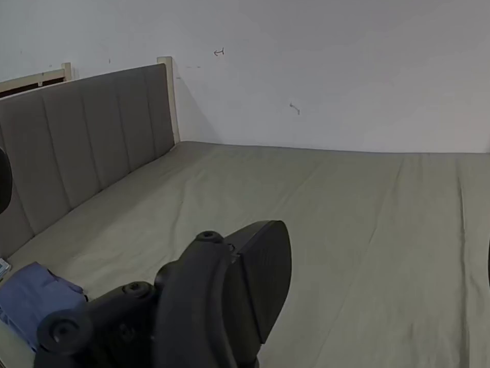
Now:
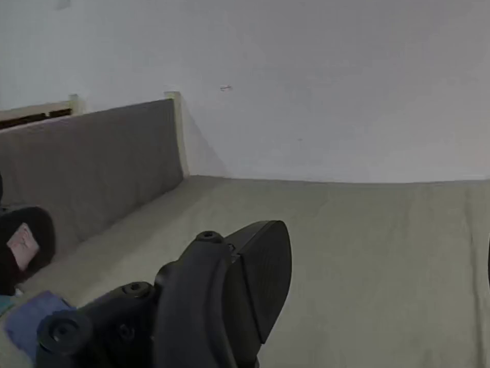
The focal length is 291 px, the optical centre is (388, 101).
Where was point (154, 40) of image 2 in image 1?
[147, 6]
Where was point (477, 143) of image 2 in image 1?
[471, 116]
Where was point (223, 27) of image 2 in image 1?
out of view
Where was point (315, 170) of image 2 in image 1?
[306, 137]
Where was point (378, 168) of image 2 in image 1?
[370, 136]
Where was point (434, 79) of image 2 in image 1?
[431, 49]
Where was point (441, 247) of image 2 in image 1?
[431, 219]
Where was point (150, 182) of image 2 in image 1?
[141, 148]
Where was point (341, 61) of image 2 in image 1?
[336, 27]
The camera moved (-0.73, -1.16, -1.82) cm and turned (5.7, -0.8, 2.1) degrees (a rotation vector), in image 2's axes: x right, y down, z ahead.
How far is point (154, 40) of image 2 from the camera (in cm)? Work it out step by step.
Same point in image 1: (147, 6)
Lens distortion: too large to triangulate
Estimated depth ≈ 106.0 cm
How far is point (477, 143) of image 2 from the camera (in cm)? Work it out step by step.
Same point in image 1: (471, 116)
Lens distortion: small
Without the rotation = (471, 116) rotated by (-5.7, 0.8, -2.1) degrees = (477, 142)
Parallax in y = 142 - 143 = -1 px, too small to triangulate
Estimated depth ≈ 115.7 cm
